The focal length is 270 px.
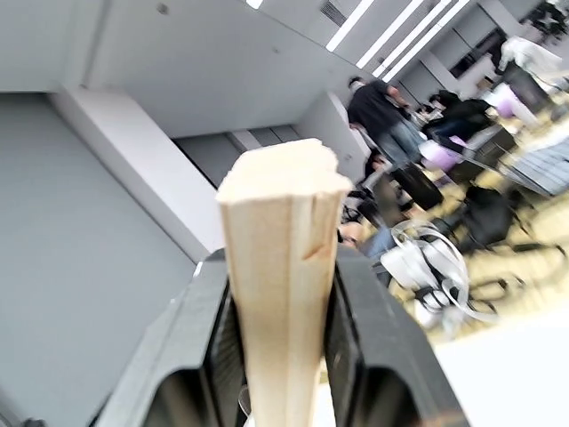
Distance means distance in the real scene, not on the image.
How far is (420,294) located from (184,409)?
0.55m

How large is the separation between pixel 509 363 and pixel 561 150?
0.60m

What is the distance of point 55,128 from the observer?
171.4 cm

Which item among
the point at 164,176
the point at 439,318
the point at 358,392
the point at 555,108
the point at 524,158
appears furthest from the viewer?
the point at 164,176

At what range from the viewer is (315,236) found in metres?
0.06

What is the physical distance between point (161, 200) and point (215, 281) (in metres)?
1.81

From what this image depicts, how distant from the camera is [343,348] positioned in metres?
0.06

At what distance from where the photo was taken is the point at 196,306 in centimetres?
6.4

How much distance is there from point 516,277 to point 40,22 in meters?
2.22

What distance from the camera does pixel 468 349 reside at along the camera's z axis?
382 millimetres

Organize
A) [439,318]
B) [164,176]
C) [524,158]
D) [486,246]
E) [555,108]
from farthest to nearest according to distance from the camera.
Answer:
[164,176]
[555,108]
[524,158]
[486,246]
[439,318]

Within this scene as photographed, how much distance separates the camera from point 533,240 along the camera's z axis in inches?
18.70

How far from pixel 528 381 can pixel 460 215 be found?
49.3 cm

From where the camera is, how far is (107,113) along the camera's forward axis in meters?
1.80

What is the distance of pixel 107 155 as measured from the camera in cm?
174.1

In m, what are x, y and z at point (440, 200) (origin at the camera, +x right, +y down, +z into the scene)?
(0.586, -0.108, 1.014)

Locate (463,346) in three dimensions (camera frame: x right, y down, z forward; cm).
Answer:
(25.9, 16.9, 39.0)

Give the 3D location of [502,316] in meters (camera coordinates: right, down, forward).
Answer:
(0.321, 0.127, 0.395)

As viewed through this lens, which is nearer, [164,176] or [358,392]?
[358,392]

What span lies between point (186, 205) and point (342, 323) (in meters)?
1.87

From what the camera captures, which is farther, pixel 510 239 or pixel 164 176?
pixel 164 176

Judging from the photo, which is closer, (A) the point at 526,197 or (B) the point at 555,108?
(A) the point at 526,197

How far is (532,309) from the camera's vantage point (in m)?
0.37
